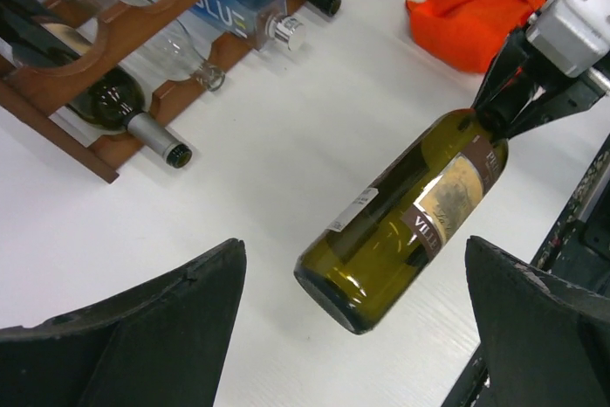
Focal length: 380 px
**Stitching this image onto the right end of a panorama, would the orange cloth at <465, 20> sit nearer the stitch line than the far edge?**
no

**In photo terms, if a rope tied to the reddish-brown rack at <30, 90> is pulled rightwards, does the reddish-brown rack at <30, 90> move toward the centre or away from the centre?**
toward the centre

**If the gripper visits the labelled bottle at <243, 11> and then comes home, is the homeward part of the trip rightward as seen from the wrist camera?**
yes

